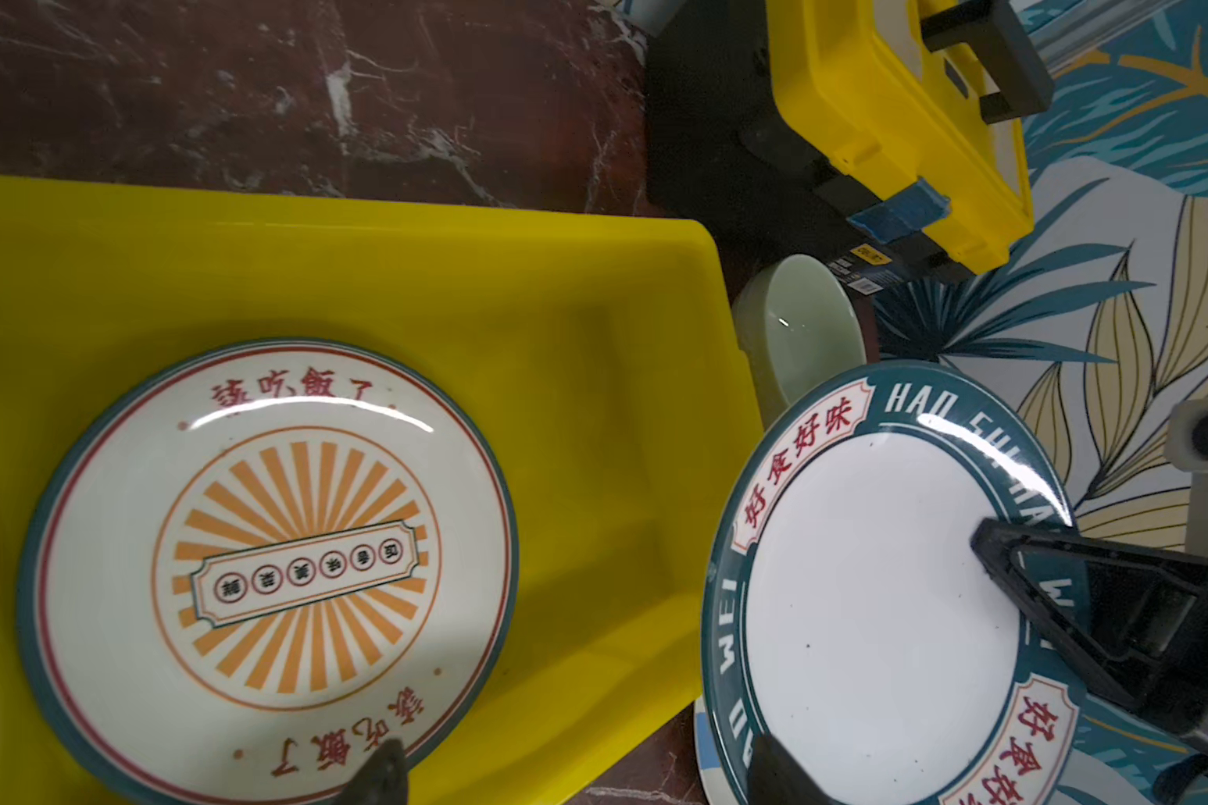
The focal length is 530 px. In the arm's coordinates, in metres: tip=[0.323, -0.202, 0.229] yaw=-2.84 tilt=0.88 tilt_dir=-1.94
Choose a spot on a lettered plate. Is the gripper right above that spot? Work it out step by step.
Lettered plate: at (268, 590)
Going straight down, the gripper lands at: (320, 644)
Gap right in the image: about -0.024 m
Gap up in the image: about 0.023 m
Image right, in the arm's axes = (cos(yaw), sin(yaw)) = (cos(-2.84), sin(-2.84)) = (-0.955, -0.297)
Image up, in the arm's axes = (-sin(yaw), cos(yaw)) = (0.297, -0.955)
Move = gap right * image right + gap up * image up = -0.024 * (-0.955, -0.297) + 0.023 * (0.297, -0.955) = (0.030, -0.015) m
Goal = tip + move = (0.323, -0.202) + (0.030, -0.015) = (0.353, -0.217) m
Length of the move = sqrt(0.030^2 + (-0.015)^2) = 0.034 m
Lined up (within 0.02 m)? 0.034 >= 0.02, so no
